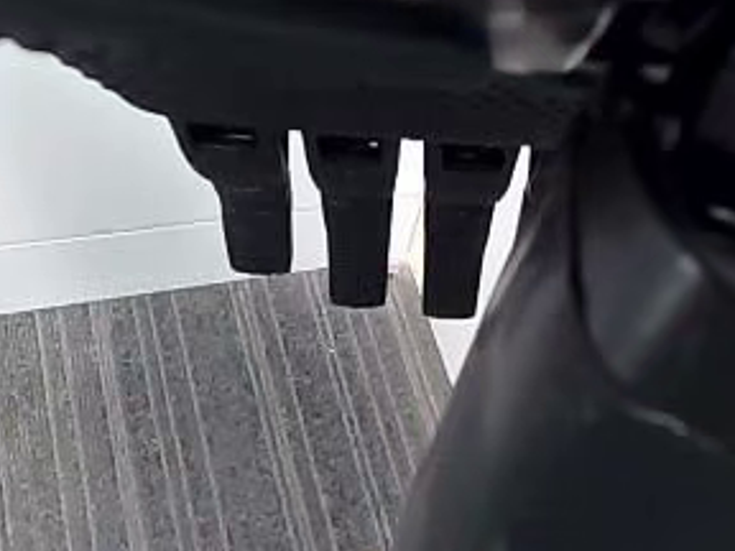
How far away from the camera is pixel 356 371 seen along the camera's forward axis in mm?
719

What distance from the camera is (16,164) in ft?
1.903

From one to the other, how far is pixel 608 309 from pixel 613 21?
0.018 metres

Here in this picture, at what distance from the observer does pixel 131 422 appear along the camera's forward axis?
26.80 inches

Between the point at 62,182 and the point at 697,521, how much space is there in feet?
2.016

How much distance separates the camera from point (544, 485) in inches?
2.03

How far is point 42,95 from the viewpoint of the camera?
20.95 inches

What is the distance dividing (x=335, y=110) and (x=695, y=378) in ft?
0.150

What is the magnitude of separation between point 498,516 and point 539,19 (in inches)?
1.35

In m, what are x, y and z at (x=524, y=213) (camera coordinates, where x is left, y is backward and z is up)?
(-0.012, -0.057, 0.005)

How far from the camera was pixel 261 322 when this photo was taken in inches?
29.02

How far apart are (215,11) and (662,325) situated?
0.112 feet

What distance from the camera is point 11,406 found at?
2.241ft

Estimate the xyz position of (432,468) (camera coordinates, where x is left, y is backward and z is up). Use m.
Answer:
(-0.005, -0.063, -0.016)

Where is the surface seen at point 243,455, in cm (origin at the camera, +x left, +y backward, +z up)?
(10.3, -67.2, -15.3)

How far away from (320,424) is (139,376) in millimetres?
161

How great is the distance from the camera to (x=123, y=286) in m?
0.730

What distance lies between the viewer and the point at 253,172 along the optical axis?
111 millimetres
